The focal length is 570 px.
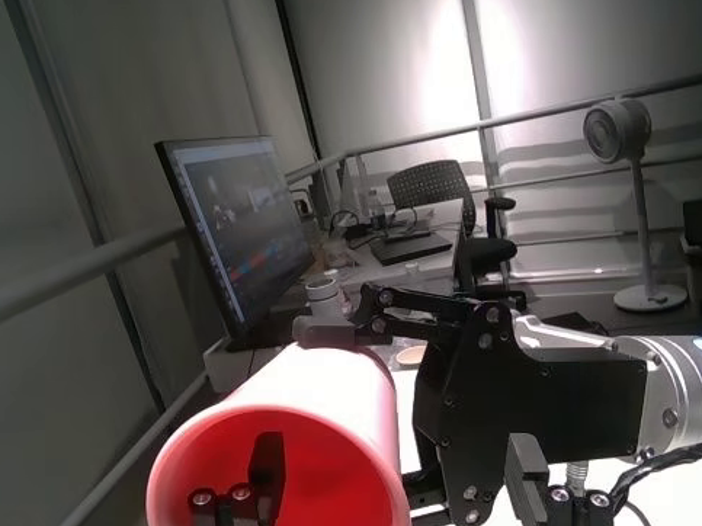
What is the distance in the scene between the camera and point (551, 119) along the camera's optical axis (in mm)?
3064

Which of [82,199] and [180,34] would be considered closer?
[82,199]

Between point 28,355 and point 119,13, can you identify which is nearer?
point 28,355

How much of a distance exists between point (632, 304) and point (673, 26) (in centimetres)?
135.3

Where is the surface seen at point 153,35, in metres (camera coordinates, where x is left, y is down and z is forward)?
(0.636, -0.731, 1.887)

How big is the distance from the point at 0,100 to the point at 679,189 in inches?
118.45

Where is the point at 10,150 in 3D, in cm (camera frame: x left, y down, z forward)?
(68.6, -22.6, 117.4)

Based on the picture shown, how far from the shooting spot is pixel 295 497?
0.614ft

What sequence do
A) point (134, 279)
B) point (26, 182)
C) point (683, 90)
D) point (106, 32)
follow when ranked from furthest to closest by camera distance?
point (683, 90) → point (106, 32) → point (134, 279) → point (26, 182)

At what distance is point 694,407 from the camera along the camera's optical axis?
22.7cm

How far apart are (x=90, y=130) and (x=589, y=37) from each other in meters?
2.468

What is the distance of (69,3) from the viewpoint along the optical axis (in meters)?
1.469

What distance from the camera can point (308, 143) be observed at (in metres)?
3.549

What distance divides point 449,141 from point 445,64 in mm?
409

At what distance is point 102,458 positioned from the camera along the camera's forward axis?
1.223 metres

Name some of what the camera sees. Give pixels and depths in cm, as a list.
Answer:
- cup (327, 411): 13.5 cm

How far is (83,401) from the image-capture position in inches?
47.49

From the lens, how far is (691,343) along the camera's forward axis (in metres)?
0.252
